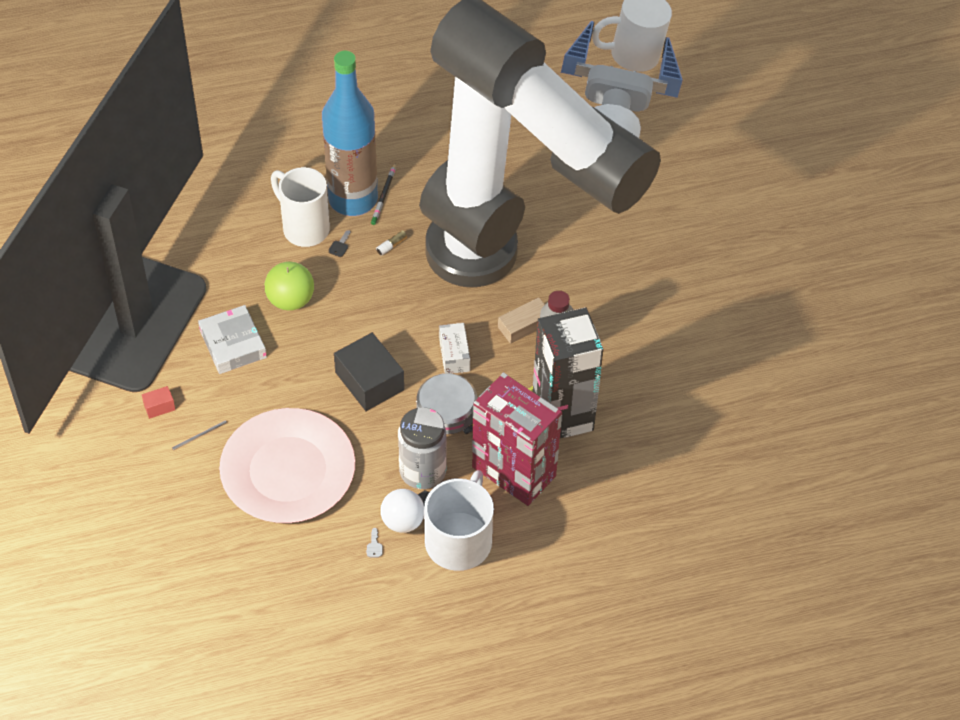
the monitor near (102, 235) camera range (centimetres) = 259
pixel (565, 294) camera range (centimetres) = 269
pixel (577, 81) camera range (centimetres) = 309
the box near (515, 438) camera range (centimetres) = 252
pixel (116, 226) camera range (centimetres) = 258
